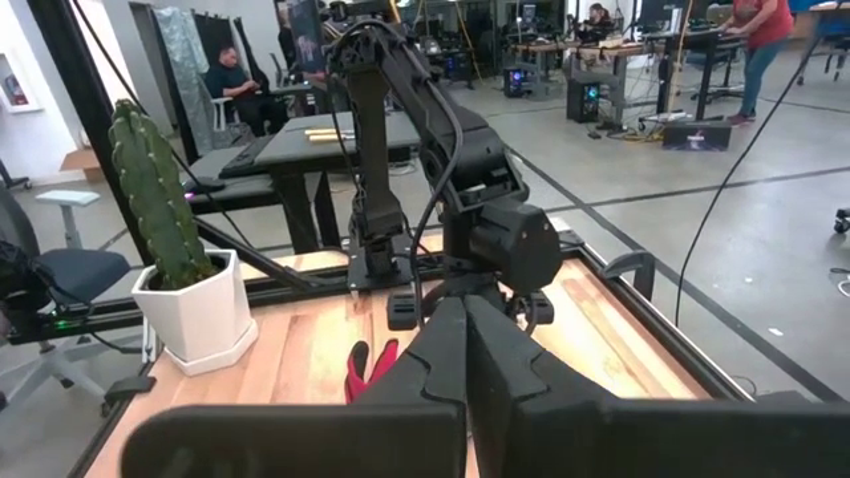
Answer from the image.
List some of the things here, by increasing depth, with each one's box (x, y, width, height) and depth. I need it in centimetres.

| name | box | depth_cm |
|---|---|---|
| green cactus | [109, 101, 107, 190] | 51.7 |
| white hexagonal pot | [131, 250, 127, 126] | 58.7 |
| desk | [70, 246, 680, 232] | 61.7 |
| black office chair | [0, 187, 130, 221] | 71.2 |
| desk | [255, 112, 165, 142] | 113.7 |
| desk | [189, 146, 151, 108] | 117.2 |
| black table | [189, 112, 231, 142] | 119.2 |
| black table | [644, 29, 97, 92] | 386.3 |
| black box | [663, 120, 69, 31] | 393.7 |
| cardboard box | [60, 149, 45, 34] | 473.8 |
| desk | [567, 44, 94, 85] | 483.6 |
| black computer tower | [566, 78, 34, 45] | 518.3 |
| black box | [503, 68, 23, 30] | 668.3 |

